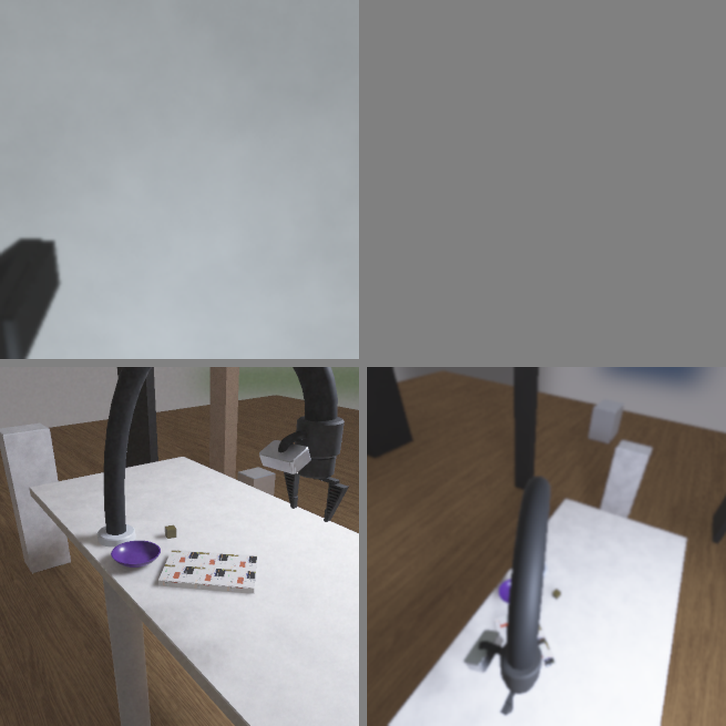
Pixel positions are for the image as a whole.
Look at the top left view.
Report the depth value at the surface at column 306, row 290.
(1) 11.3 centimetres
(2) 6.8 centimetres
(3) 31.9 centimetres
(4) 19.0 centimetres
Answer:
(3)
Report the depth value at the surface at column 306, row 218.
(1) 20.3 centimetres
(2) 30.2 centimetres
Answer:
(2)
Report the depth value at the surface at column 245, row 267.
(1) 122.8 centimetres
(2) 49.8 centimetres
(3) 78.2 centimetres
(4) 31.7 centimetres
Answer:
(4)
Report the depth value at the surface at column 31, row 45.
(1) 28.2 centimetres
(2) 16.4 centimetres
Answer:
(1)
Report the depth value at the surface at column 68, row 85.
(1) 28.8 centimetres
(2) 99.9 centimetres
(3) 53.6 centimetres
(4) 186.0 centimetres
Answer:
(1)
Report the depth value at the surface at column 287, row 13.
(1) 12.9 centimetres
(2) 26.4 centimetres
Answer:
(2)
